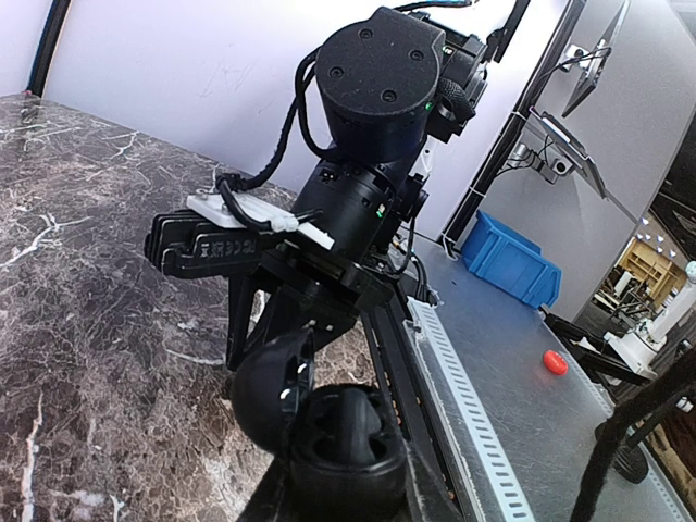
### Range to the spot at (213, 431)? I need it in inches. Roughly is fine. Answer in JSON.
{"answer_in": 8}

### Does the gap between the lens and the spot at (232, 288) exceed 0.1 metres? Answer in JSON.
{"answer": true}

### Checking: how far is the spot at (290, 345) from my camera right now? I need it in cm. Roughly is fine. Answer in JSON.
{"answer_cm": 9}

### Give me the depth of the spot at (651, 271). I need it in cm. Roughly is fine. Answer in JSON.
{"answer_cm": 424}

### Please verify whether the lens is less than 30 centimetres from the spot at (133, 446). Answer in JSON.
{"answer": true}

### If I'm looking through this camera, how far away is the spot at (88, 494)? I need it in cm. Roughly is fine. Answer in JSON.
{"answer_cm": 13}

